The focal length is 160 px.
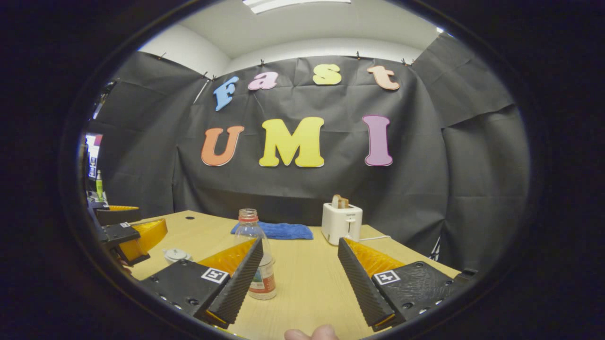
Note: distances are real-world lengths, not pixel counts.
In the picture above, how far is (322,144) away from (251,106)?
619 mm

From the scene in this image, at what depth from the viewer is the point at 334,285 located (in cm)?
25.3

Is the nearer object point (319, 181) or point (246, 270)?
point (246, 270)

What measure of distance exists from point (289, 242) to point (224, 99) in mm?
1304

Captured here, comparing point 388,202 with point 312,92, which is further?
point 312,92

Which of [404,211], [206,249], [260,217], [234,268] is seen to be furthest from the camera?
[260,217]

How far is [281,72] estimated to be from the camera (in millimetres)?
956

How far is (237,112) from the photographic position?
0.945m

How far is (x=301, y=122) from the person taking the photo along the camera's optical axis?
2.678ft

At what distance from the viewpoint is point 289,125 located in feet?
2.712

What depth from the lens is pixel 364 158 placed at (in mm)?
702

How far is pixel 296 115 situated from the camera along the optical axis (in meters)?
0.835

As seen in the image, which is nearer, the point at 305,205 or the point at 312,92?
the point at 305,205

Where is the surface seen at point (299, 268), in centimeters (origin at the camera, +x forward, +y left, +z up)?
(34.4, 1.2, -29.7)

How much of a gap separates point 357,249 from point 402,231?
2.258ft

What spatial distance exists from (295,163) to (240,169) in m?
0.329

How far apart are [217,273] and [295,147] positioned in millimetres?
766

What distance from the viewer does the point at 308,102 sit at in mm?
847

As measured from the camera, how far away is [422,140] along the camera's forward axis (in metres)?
0.610

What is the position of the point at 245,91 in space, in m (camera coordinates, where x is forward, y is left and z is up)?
(0.982, 0.471, 0.754)

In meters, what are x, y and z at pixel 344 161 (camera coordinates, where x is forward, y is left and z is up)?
(0.725, -0.200, 0.071)

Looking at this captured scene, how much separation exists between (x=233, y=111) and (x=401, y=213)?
1298 millimetres

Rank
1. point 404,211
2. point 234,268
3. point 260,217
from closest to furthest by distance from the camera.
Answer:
point 234,268, point 404,211, point 260,217
